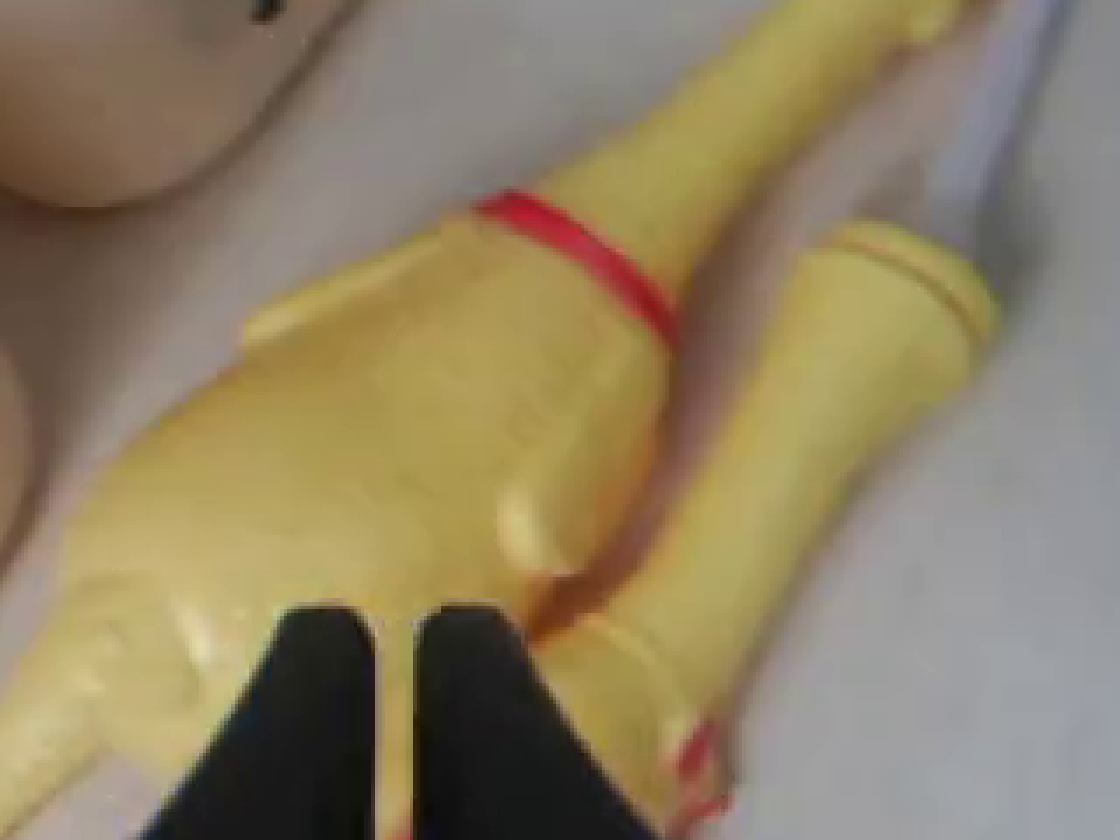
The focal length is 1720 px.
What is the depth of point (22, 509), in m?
0.375
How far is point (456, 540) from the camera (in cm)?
28.4
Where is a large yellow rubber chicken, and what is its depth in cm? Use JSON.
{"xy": [428, 435], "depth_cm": 29.0}
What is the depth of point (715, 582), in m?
0.300
